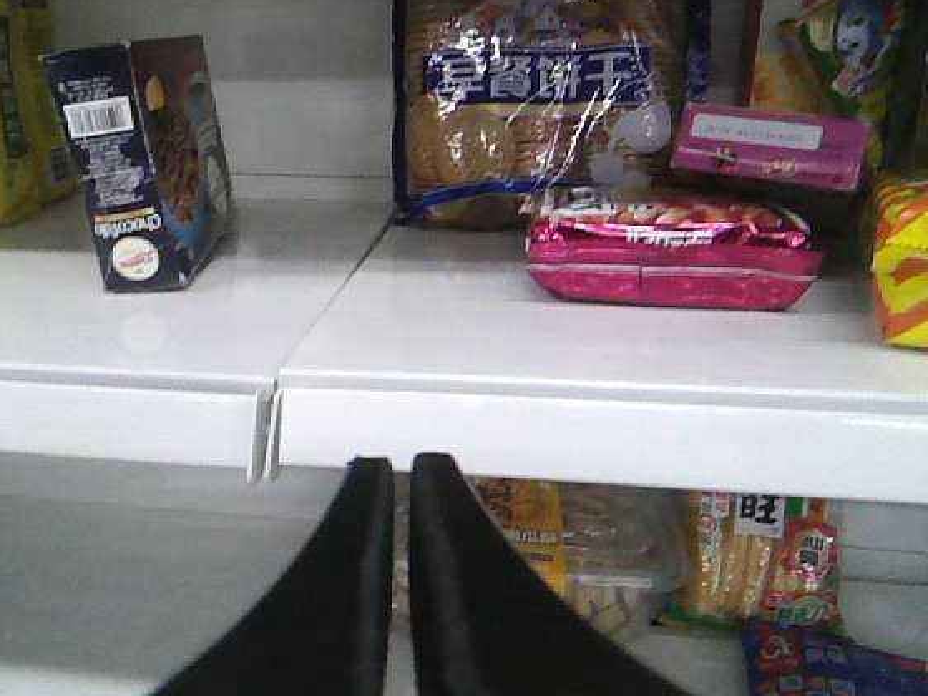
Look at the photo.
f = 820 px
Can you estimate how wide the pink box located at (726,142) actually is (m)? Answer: roughly 0.033 metres
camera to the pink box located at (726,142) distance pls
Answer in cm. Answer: Its depth is about 41.1 centimetres.
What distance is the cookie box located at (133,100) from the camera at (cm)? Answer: The cookie box located at (133,100) sits about 39.5 centimetres away.
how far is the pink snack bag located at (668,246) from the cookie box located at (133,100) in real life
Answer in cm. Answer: Around 25.7 centimetres, point to point.
